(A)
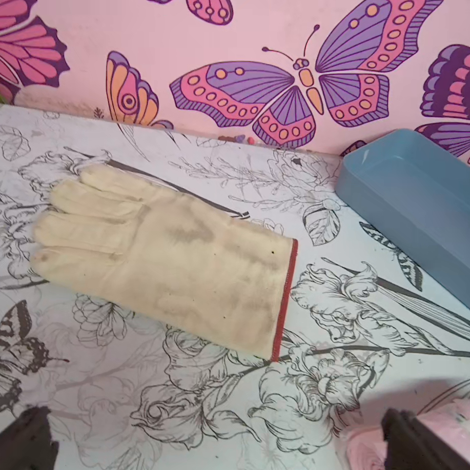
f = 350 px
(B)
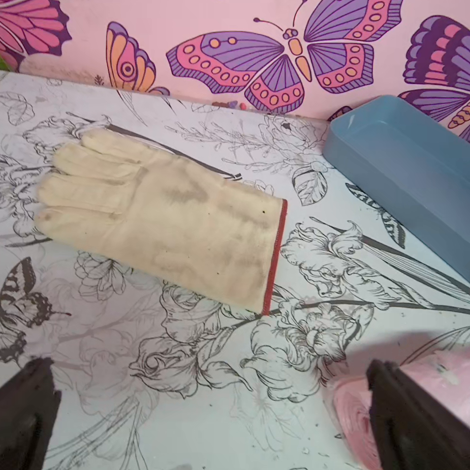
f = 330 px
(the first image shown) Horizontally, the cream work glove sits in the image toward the left.
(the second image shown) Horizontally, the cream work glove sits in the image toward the left.
